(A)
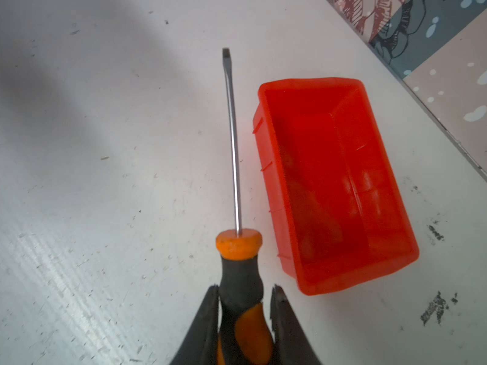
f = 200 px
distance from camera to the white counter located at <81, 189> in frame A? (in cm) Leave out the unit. 21.5
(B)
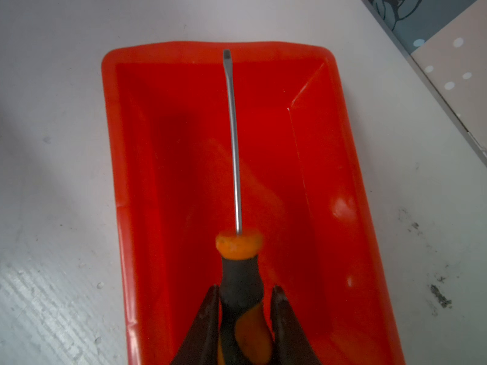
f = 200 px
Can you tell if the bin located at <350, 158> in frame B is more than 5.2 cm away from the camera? yes
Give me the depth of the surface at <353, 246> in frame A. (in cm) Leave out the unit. 25.1
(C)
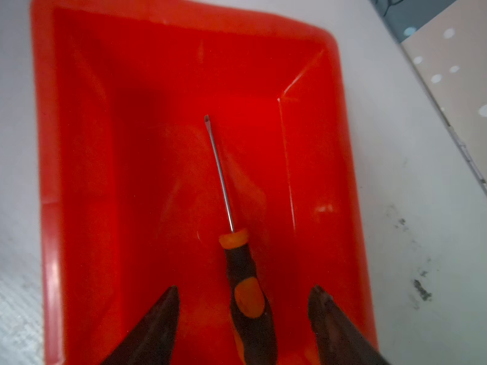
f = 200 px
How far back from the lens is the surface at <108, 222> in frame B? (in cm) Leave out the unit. 14.6
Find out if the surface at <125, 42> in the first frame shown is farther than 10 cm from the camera yes
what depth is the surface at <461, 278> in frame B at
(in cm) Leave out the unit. 19.5
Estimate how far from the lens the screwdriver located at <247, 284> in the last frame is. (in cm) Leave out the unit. 11.8
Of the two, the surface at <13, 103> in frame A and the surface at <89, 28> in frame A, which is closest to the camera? surface at <13, 103> in frame A
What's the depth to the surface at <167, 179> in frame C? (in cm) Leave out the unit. 13.0
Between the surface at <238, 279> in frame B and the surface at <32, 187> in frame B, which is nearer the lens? surface at <238, 279> in frame B
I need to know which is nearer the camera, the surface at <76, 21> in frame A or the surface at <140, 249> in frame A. surface at <140, 249> in frame A
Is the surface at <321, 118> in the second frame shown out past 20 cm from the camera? no
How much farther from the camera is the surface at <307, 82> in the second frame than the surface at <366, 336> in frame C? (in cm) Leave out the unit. 4.5
